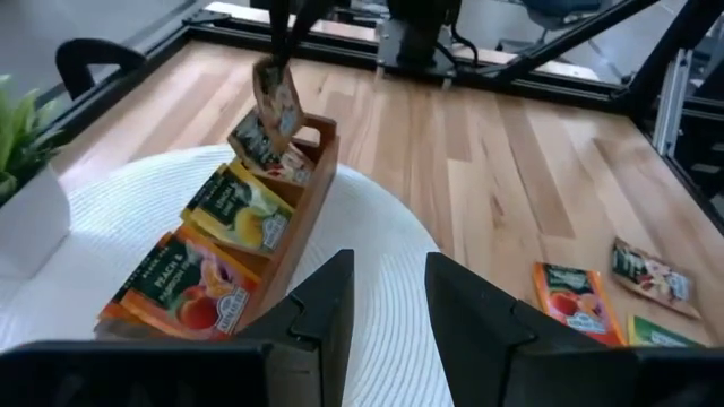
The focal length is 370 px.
Operator: If I tell a helper to swap the orange peach tea sachet at (571, 295) with the green-yellow lemon sachet at (242, 214), in which direction would they carry the green-yellow lemon sachet at (242, 214) across the image, right or left?
Robot: Right
Operator: If a wiper moved rightward across the whole photo, which would it pass later, the green-yellow lemon sachet at (242, 214) or the orange peach tea sachet at (571, 295)?
Robot: The orange peach tea sachet
